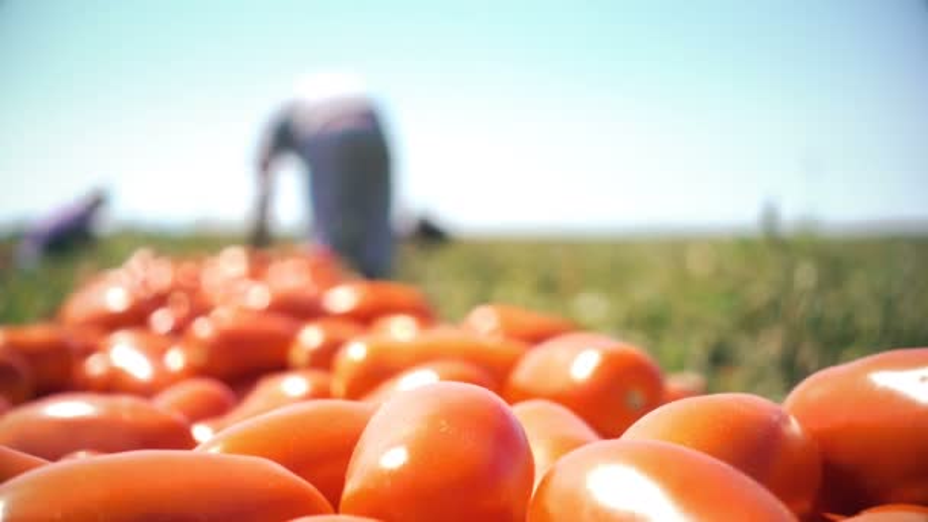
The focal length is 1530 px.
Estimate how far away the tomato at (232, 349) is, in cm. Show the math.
Edges: (180, 344), (290, 344)
True size ~ 5.4 cm
Apparent size = 290 - 180 = 110 px
Distance = focal length * true size / apparent size = 1530 * 5.4 / 110 = 75.1 cm
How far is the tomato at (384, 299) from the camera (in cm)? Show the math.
Edges: (320, 301), (428, 301)
True size ~ 6.3 cm
Apparent size = 428 - 320 = 108 px
Distance = focal length * true size / apparent size = 1530 * 6.3 / 108 = 89.2 cm
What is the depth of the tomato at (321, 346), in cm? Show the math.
Edges: (342, 318), (294, 369)
True size ~ 3.4 cm
Apparent size = sqrt((342 - 294)**2 + (369 - 318)**2) = 70 px
Distance = focal length * true size / apparent size = 1530 * 3.4 / 70 = 74.3 cm
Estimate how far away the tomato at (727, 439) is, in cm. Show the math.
Edges: (636, 421), (817, 501)
True size ~ 6.0 cm
Apparent size = sqrt((817 - 636)**2 + (501 - 421)**2) = 198 px
Distance = focal length * true size / apparent size = 1530 * 6.0 / 198 = 46.4 cm
